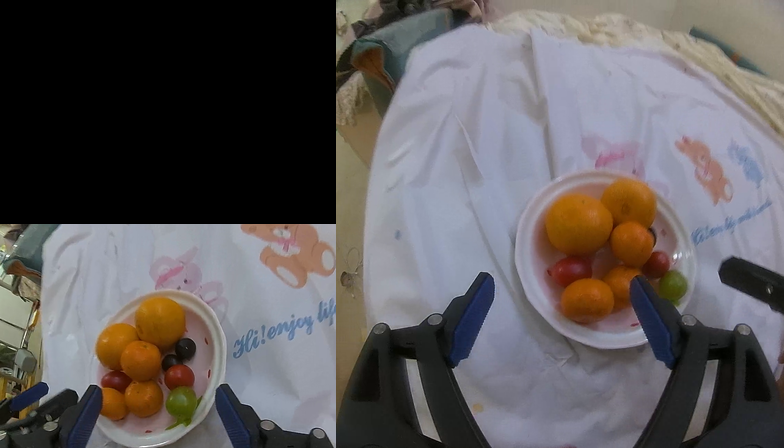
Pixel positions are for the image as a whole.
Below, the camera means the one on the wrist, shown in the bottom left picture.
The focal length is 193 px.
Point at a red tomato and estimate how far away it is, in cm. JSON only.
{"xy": [179, 376], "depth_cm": 18.6}
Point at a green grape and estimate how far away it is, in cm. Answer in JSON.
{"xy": [182, 401], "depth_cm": 16.6}
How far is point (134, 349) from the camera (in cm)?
19.7
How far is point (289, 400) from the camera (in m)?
0.127
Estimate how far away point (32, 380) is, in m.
1.223
